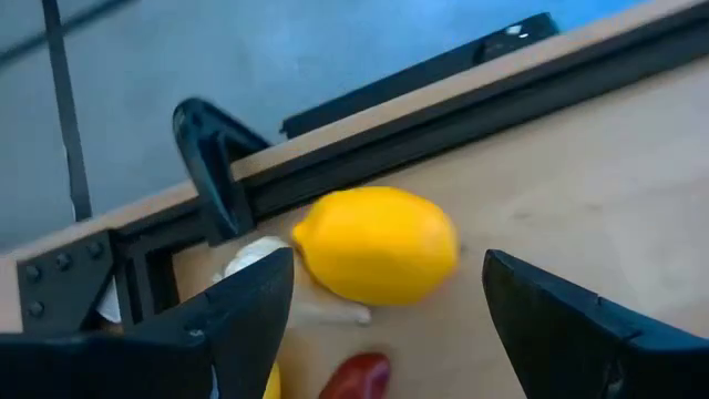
If I'm looking through this camera, how far away is the red chili at (355, 376) (millimetres)?

It's 160 mm away.

If I'm looking through this camera, how far away is the point at (617, 263) (millimetres)?

It's 159 mm away.

If I'm looking through this camera, how far away is the yellow lemon at (377, 244) (millimetres)?

It's 145 mm away.

If I'm looking through this camera, how far away is the point at (276, 213) (millimetres)?

It's 188 mm away.

If I'm looking through this camera, how far away is the point at (493, 361) (millimetres)?

It's 164 mm away.

If I'm looking through this camera, how far away is the point at (119, 57) (millimetres)?

It's 1280 mm away.

